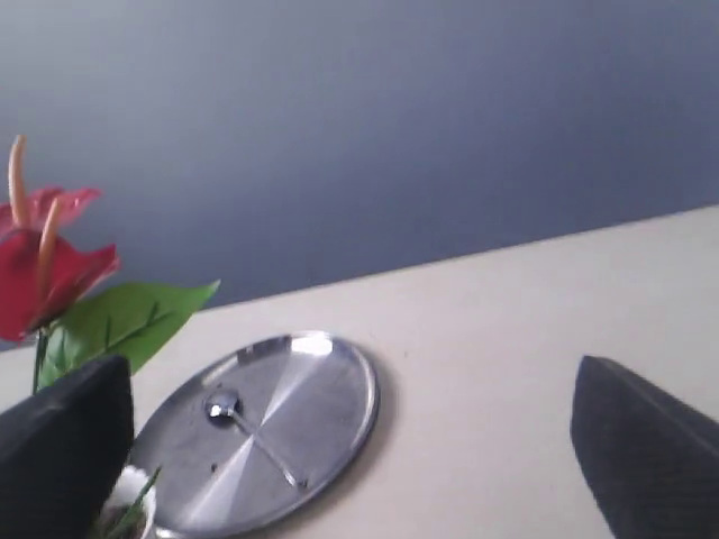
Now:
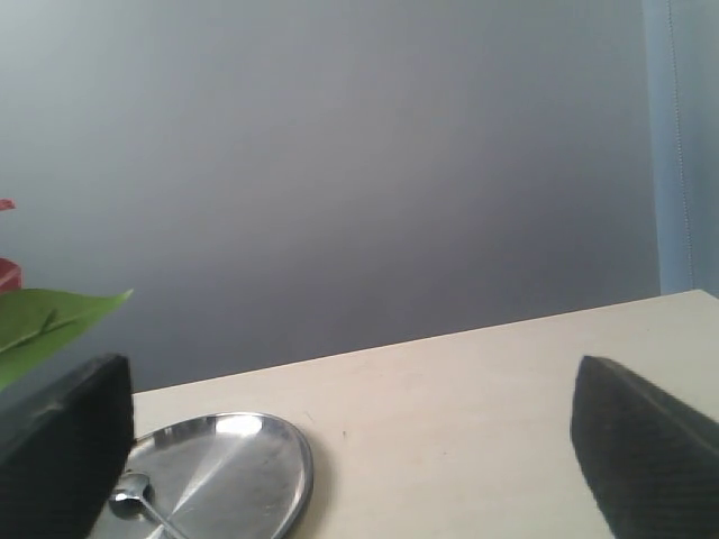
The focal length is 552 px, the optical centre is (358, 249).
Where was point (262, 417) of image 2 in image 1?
[331, 339]
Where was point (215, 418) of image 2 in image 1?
[289, 338]
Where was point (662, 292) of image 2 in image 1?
out of view
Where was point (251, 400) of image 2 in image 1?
[320, 318]
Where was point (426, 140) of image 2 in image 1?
[482, 45]
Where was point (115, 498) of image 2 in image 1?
[211, 410]
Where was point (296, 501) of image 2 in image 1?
[366, 419]
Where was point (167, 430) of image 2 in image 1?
[249, 349]
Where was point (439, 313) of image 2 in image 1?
[496, 223]
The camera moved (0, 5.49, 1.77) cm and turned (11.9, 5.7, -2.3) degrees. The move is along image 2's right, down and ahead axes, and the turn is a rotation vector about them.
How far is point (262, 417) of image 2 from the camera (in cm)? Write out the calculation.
In image 1: (331, 339)
Lens distortion: small
With the camera's turn undone = (331, 339) rotated by (-11.9, -5.7, 2.3) degrees = (266, 462)
Parallax in y = 462 - 417 = 45 px
Pixels from centre = 462 - 249 = 213 px
Depth = (focal length · move down - pixels from centre · move ahead) / parallax = (552 · 5.49 - 213 · 1.77) / 45 = (3030.48 - 377.01) / 45 = 2653.47 / 45 = 59.0 cm
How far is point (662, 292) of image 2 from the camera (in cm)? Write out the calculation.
In image 1: out of view, so can't triangulate
Depth ≈ 97.3 cm
